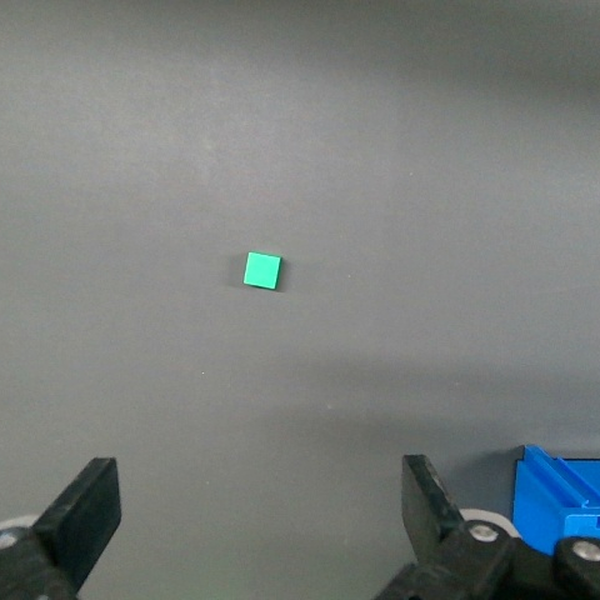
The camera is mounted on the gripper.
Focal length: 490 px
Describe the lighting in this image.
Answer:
The lighting is soft and somewhat dim, with faint shadows on the surface.
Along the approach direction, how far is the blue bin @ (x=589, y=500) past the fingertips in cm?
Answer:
28.9
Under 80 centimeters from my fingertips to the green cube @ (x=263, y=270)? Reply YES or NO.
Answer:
YES.
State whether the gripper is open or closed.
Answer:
Open
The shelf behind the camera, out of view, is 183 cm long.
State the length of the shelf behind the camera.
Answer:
The shelf behind the camera is 183 cm long.
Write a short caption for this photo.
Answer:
Green cube on a grey surface
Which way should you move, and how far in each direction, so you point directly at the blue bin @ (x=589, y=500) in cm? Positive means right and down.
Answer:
+29.7, +15.3
